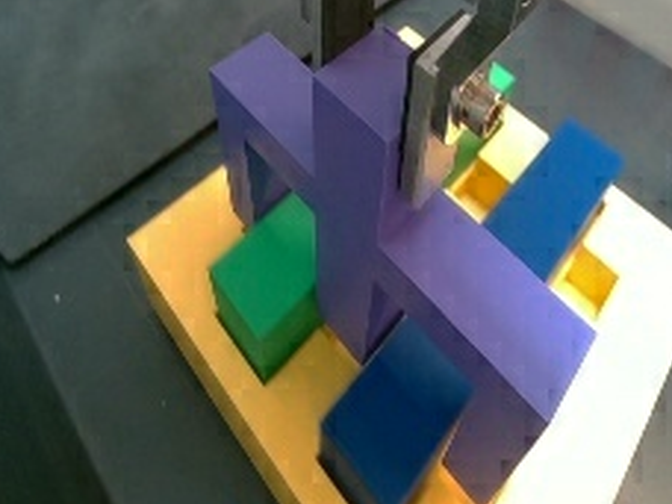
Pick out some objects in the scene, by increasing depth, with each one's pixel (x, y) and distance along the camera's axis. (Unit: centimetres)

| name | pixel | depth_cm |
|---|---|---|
| green block | [263, 290] | 19.7 |
| blue block | [564, 184] | 24.0 |

